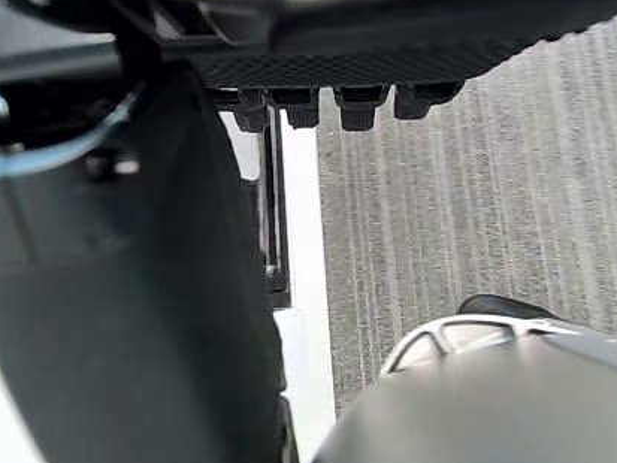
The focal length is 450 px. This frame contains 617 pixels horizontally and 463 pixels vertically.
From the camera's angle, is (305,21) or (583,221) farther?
(583,221)

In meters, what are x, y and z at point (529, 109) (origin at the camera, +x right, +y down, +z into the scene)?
(0.295, -0.163, 0.582)

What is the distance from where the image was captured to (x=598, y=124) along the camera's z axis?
1.789ft

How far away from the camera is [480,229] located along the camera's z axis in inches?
23.36

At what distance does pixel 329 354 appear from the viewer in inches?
25.74

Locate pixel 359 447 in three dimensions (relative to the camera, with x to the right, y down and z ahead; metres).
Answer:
(0.012, 0.050, 0.107)

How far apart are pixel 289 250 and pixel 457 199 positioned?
24.2 centimetres

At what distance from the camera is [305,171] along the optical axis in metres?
0.651

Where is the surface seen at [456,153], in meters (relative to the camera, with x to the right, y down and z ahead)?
(0.207, -0.111, 0.619)

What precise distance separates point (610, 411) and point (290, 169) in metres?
0.525

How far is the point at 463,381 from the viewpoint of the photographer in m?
0.139

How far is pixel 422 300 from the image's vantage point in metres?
0.619

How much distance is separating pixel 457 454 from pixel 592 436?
35 mm

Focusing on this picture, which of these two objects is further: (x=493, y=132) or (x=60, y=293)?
(x=493, y=132)

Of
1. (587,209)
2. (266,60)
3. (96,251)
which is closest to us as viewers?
(96,251)

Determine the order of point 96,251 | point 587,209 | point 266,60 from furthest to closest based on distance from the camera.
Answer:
point 587,209, point 266,60, point 96,251

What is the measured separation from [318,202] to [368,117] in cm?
54.6

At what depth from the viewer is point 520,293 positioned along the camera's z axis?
0.565 meters

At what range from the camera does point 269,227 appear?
0.545 metres

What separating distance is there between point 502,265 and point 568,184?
131 millimetres

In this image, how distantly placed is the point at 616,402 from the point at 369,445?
2.79 inches

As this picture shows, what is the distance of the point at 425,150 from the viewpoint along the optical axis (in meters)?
0.638

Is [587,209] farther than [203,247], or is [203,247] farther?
[587,209]
